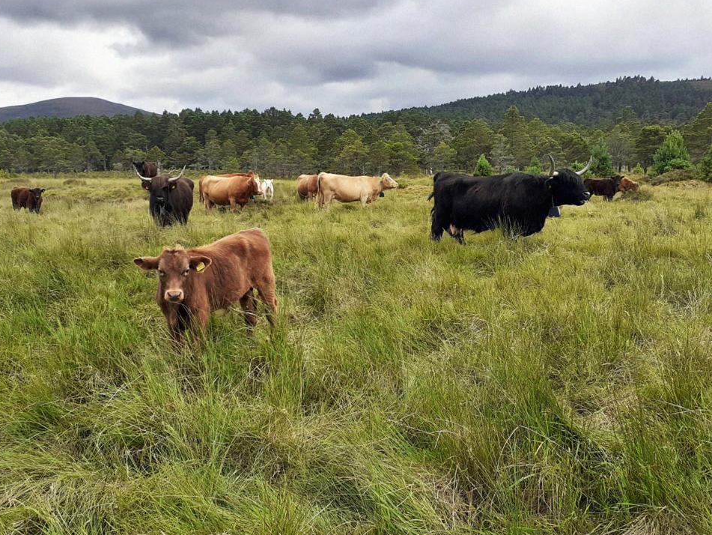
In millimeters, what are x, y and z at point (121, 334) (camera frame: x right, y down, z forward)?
(-1894, 541, 3278)

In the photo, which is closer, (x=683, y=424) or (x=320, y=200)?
(x=683, y=424)

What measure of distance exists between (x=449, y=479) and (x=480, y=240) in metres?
7.01

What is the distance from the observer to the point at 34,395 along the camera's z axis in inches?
99.6

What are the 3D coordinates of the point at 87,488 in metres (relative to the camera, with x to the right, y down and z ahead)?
(-1.26, 1.04, 1.91)

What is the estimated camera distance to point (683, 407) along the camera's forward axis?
7.10 ft

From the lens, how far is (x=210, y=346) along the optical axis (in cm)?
307

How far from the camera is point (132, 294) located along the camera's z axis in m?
5.05

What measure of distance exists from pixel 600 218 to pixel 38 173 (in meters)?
87.9

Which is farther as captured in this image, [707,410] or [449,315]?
[449,315]

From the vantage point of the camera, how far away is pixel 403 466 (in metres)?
1.94

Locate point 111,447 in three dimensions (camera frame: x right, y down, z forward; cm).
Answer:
(-135, 99, 224)

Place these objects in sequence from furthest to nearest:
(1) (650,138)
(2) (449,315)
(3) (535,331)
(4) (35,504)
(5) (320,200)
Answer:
(1) (650,138) → (5) (320,200) → (2) (449,315) → (3) (535,331) → (4) (35,504)

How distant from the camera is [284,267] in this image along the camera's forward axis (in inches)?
256

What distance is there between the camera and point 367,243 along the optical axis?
7.55 meters

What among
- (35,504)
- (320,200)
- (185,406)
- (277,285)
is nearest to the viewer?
(35,504)

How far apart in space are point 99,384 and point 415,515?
228 centimetres

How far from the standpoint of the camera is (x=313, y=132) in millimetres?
79280

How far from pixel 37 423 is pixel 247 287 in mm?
1941

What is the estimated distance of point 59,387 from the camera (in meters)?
2.66

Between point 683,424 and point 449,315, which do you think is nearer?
point 683,424

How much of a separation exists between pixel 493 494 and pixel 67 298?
477 centimetres

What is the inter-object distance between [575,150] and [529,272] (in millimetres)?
73259
